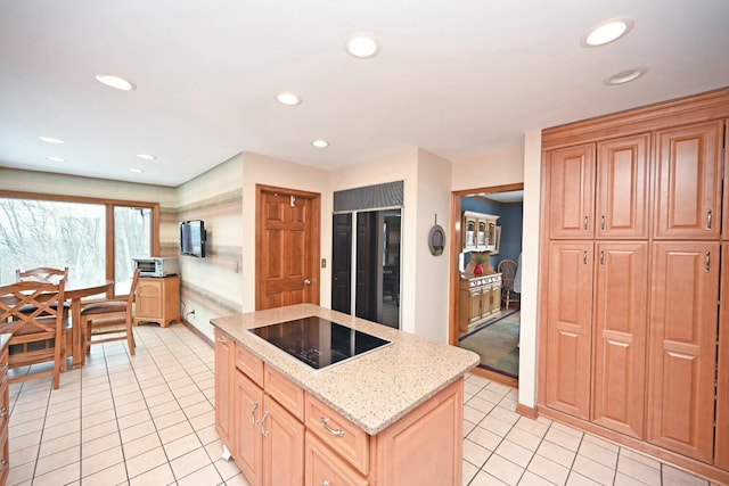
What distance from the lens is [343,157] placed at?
334 cm

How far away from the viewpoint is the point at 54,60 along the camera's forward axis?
1547 millimetres

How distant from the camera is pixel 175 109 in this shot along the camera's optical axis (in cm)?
214

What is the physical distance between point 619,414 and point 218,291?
416cm

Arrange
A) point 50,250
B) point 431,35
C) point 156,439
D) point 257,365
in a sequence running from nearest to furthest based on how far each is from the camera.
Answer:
point 431,35, point 257,365, point 156,439, point 50,250

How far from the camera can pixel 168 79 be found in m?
1.72

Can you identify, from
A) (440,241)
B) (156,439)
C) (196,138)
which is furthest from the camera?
(440,241)

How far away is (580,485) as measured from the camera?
1743 mm

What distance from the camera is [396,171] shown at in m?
3.13

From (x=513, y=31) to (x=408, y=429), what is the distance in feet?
5.80

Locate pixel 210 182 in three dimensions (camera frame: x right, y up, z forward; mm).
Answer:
(-2151, 841, 3977)

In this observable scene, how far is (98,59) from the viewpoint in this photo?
60.4 inches

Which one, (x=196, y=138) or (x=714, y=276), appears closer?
(x=714, y=276)

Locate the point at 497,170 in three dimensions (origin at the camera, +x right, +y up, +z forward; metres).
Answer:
(1.44, 0.79, 3.11)

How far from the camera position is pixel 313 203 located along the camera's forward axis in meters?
3.96

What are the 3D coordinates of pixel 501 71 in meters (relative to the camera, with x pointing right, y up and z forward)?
(0.77, 0.96, 1.59)

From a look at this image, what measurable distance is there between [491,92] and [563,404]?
97.9 inches

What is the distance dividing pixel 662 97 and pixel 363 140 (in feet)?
7.07

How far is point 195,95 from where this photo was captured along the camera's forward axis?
1.91m

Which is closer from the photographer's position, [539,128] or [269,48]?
[269,48]

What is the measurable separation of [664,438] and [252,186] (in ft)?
13.3

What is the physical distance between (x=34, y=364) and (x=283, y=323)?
10.4 ft

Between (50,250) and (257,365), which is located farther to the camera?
(50,250)
